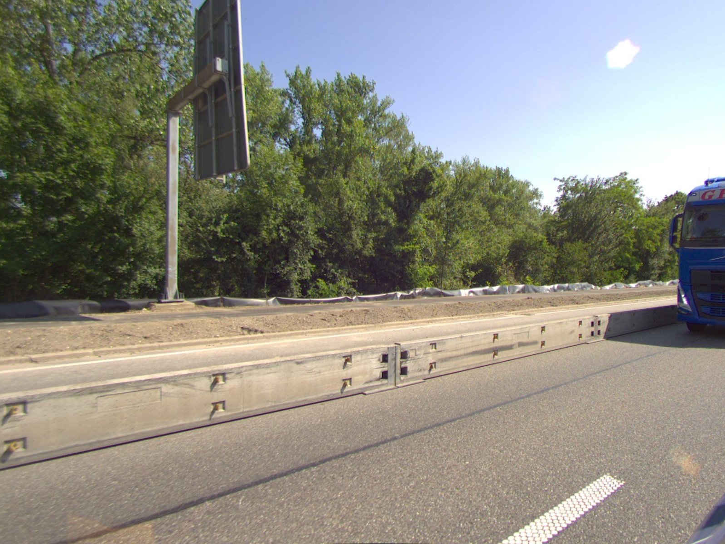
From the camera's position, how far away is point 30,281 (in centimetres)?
1333

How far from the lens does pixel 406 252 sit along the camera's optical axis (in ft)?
67.9

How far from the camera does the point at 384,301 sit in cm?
1638

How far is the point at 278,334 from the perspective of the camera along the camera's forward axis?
9.78m

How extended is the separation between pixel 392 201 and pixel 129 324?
14847 millimetres

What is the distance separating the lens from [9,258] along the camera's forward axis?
12.8 metres

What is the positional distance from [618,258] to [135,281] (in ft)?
112

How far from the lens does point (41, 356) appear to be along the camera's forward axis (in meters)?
7.28

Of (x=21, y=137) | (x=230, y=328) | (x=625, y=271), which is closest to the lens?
(x=230, y=328)

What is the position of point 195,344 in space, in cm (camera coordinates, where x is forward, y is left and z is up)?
(865, 314, -132)

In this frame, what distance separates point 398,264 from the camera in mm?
20176

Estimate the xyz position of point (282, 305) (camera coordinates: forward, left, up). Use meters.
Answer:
(14.85, 2.60, -1.05)

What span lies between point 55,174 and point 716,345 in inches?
640

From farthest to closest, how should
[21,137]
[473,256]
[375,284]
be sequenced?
[473,256]
[375,284]
[21,137]

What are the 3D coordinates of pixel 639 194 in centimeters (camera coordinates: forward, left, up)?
(3604, -2281, 615)

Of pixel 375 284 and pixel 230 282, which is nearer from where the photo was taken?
pixel 230 282

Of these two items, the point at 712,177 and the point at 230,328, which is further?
the point at 712,177

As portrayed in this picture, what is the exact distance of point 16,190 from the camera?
13382mm

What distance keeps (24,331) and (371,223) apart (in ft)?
50.5

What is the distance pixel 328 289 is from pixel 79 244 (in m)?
8.44

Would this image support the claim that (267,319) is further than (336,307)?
No

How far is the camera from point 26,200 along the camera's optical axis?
44.4 ft

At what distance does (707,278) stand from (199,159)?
12.9m
